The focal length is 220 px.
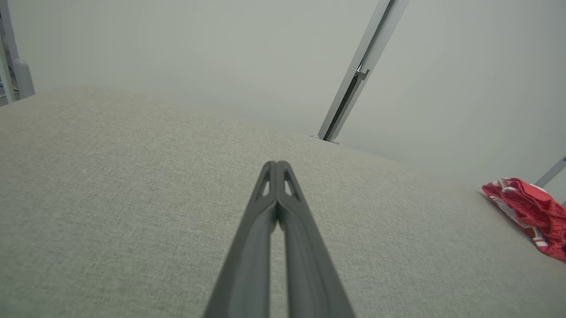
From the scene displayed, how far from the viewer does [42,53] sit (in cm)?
64.0

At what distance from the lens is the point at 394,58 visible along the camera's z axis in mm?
668

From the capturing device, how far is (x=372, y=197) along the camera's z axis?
1.064 feet

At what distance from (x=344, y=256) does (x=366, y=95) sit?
633mm

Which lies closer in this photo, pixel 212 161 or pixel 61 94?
pixel 212 161

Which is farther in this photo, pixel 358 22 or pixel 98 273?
pixel 358 22

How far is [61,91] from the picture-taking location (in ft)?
1.149

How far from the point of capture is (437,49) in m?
0.650

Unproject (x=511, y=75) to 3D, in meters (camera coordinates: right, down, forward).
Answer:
(0.771, -0.260, 0.682)

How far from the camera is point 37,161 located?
20.8cm

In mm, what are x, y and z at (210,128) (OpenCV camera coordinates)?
(-120, -42, 367)

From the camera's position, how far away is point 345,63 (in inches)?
26.41

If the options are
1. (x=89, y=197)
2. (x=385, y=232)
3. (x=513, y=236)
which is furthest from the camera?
(x=513, y=236)

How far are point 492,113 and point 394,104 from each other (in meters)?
0.377

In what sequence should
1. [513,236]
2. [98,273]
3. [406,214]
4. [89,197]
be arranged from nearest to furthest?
[98,273], [89,197], [406,214], [513,236]

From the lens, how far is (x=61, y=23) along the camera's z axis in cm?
59.7

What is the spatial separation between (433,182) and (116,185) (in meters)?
0.545

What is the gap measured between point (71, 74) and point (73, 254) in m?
0.817

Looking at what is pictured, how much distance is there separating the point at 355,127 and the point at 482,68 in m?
0.440

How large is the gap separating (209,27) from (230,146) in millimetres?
471

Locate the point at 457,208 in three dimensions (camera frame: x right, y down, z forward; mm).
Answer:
(317, 101, 381)

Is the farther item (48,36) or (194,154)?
(48,36)

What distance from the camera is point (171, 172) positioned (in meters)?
0.250
